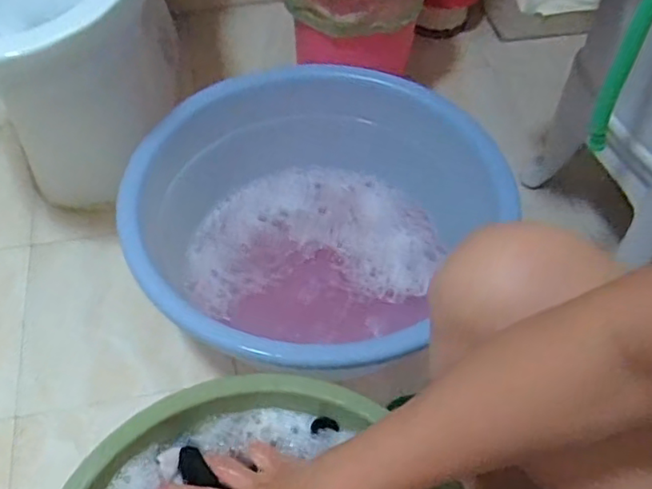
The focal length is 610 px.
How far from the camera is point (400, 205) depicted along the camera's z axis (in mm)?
984

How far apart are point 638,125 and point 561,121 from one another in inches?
9.05

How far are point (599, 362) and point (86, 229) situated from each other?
2.782ft

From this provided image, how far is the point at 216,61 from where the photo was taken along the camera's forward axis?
1.31 m

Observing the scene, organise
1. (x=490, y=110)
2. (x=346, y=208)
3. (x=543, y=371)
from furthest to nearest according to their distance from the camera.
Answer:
1. (x=490, y=110)
2. (x=346, y=208)
3. (x=543, y=371)

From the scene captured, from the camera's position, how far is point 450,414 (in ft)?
1.20

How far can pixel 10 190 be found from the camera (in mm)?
1005

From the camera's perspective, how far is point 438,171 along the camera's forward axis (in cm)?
93.7

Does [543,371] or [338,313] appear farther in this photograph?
[338,313]

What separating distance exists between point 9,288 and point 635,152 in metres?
0.91

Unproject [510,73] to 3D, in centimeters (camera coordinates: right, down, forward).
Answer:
(36.7, -34.0, 126.2)

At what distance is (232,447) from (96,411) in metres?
0.39

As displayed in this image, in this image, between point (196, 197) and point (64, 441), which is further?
point (196, 197)

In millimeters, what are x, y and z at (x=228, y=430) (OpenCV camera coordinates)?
(-82, 155, 497)

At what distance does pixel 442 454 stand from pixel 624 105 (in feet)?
1.82

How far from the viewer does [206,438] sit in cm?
49.4

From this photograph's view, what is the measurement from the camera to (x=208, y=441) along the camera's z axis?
494mm

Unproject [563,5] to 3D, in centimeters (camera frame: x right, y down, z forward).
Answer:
(25.0, -25.3, 67.4)

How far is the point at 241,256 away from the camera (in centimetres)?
92.6

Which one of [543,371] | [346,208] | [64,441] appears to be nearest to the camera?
[543,371]

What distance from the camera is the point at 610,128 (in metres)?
0.79

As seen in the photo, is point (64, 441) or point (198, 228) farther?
point (198, 228)

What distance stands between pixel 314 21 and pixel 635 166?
54.4cm
